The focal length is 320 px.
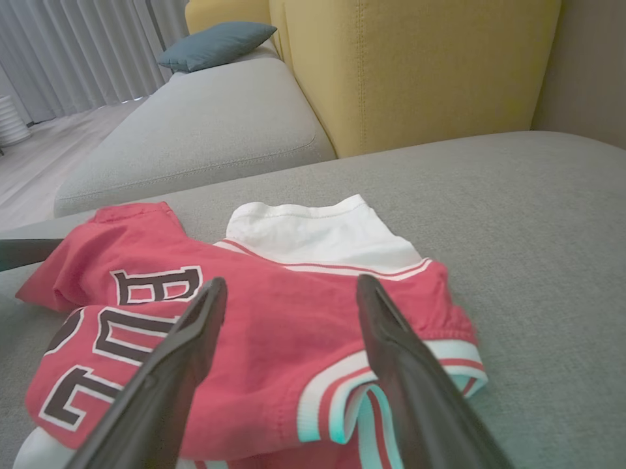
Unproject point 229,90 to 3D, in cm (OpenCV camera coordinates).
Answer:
(-23.6, -40.7, 92.0)

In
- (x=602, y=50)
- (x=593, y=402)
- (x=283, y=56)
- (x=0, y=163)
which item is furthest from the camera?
(x=0, y=163)

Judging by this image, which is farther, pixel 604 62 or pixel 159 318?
pixel 604 62

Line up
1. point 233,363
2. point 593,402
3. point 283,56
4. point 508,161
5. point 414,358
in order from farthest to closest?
1. point 283,56
2. point 508,161
3. point 593,402
4. point 233,363
5. point 414,358

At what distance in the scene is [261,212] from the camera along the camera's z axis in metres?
0.27

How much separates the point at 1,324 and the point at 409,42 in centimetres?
55.0

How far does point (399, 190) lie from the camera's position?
12.52 inches

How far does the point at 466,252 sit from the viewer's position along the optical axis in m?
0.24

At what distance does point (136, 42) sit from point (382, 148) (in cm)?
361.0

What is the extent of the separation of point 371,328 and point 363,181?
27.4 centimetres

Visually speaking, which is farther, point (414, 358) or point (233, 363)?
point (233, 363)

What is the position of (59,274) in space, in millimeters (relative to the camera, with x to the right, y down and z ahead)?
(-163, 25, 190)

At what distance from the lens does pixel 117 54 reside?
3.13 m

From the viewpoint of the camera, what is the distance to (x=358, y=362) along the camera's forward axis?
0.12 metres

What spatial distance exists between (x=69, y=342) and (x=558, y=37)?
673 mm

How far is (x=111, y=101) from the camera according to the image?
3.34 meters

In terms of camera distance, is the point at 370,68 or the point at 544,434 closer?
the point at 544,434

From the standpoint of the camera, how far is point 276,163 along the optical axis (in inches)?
22.82

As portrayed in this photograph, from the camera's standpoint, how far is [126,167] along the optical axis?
1.916ft

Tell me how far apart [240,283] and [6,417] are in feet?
0.57

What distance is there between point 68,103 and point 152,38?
3.807ft

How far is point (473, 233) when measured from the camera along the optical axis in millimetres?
252

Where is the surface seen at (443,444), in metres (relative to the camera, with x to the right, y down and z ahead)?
(0.024, 0.038, 0.057)
